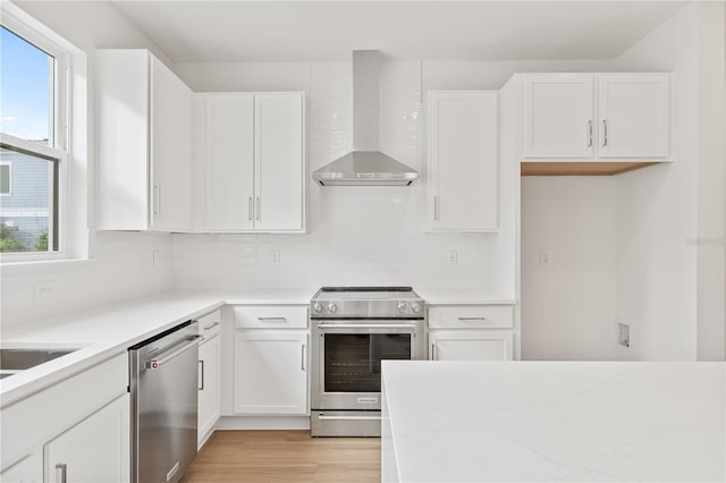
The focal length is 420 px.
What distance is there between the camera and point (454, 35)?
299cm

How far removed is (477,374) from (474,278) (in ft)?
8.07

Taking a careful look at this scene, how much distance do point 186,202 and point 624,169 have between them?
3.20 meters

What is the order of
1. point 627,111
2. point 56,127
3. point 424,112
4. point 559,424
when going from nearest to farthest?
point 559,424, point 56,127, point 627,111, point 424,112

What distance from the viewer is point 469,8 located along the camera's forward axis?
2613 millimetres

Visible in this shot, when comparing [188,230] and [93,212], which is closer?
[93,212]

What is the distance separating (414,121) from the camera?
345 cm

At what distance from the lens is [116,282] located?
2.58 meters

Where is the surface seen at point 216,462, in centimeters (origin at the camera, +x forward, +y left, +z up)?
(254, 88, -132)

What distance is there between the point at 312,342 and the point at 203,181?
1455 millimetres

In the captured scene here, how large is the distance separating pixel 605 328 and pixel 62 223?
150 inches

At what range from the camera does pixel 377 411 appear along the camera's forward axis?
111 inches

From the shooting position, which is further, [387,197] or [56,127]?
[387,197]

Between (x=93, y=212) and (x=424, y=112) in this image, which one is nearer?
(x=93, y=212)

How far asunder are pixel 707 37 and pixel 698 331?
1.74m

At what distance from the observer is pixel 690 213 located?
2.53m

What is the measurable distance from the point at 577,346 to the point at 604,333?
0.23 m

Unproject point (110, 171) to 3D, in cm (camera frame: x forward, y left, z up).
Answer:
(242, 145, 40)

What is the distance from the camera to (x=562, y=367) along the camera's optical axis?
1.14 meters

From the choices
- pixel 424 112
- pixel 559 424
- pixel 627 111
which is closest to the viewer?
pixel 559 424

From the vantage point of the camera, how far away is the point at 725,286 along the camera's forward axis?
248 cm

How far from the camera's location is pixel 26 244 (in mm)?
2043

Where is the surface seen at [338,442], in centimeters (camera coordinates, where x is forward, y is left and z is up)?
(278, 16, -132)
